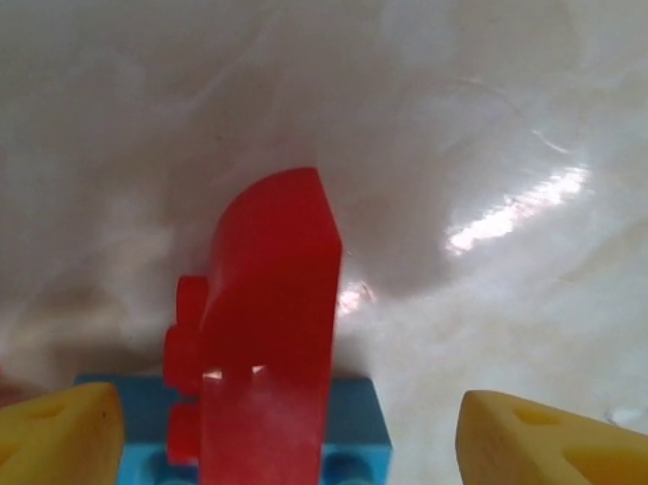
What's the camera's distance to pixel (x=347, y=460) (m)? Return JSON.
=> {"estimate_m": 0.106}
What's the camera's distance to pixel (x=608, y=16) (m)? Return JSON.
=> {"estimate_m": 0.094}
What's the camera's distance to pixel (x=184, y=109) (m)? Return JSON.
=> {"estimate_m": 0.092}
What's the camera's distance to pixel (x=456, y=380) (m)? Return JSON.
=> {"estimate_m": 0.126}
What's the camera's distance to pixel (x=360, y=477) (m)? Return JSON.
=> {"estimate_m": 0.104}
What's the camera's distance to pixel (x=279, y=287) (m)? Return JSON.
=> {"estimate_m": 0.073}
